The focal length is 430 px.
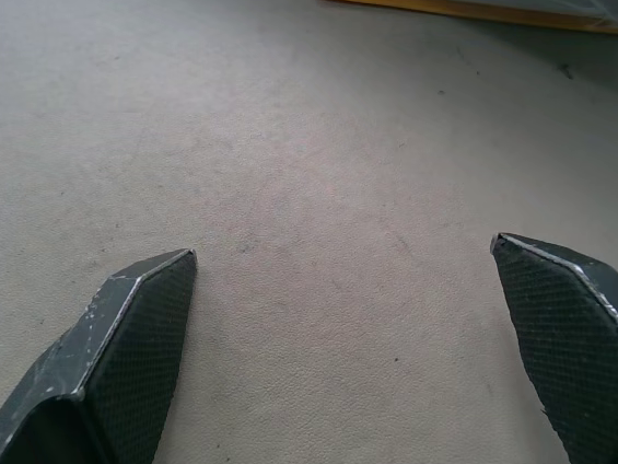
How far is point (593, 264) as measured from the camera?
7.4cm

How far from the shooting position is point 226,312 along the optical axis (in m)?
0.103

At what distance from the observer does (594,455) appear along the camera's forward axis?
0.066 m

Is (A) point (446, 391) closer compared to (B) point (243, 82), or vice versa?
(A) point (446, 391)

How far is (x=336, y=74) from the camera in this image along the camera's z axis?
0.512ft

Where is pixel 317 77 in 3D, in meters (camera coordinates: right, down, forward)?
(0.003, -0.055, 0.154)

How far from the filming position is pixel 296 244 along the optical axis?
0.116 metres

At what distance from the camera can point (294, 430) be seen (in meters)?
0.090

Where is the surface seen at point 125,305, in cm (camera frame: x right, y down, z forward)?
(-3.0, 1.2, 6.9)

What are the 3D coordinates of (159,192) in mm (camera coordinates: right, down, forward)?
(-42, -11, 120)

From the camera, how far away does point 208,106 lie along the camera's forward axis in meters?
0.140

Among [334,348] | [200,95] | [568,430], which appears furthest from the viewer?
[200,95]

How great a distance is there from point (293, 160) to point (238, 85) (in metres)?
0.037

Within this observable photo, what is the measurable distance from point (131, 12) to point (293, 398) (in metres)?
0.152

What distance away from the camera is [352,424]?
92 mm

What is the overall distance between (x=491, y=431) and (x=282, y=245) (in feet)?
0.215

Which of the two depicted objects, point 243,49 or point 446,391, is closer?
point 446,391

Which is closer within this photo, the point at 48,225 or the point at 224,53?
the point at 48,225

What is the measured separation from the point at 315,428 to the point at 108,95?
0.117 meters

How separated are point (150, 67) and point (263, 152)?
5.4 centimetres

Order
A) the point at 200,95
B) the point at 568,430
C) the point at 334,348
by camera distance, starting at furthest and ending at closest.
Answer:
the point at 200,95 → the point at 334,348 → the point at 568,430

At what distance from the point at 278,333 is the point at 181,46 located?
0.368 ft

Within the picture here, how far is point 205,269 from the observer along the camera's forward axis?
0.357ft
